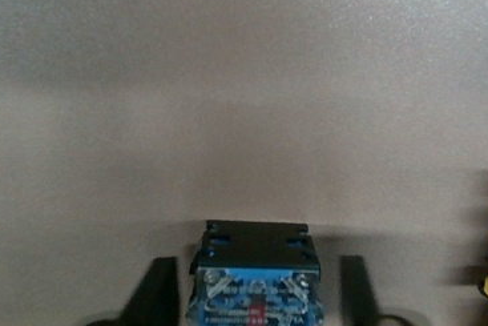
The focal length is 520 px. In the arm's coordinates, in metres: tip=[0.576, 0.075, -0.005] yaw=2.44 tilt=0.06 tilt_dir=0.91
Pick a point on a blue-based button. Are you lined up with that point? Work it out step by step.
Blue-based button: at (257, 310)
Where the gripper would land: (257, 281)
Gap right in the image ≈ 0.002 m
Gap up in the image ≈ 0.007 m (as if seen from straight overhead; perspective puts the point's pixel below the landing spot)
Image right, in the arm's axes = (cos(yaw), sin(yaw)) = (cos(2.44), sin(2.44)) = (-0.764, 0.645)
Image up, in the arm's axes = (-sin(yaw), cos(yaw)) = (-0.645, -0.764)
Move = gap right * image right + gap up * image up = 0.002 * (-0.764, 0.645) + 0.007 * (-0.645, -0.764) = (-0.006, -0.004) m
New position = tip + move = (0.576, 0.075) + (-0.006, -0.004) = (0.570, 0.071) m
Distance to move = sqrt((-0.006)^2 + (-0.004)^2) = 0.007 m
Lined up (within 0.02 m)? 0.007 < 0.02, so yes
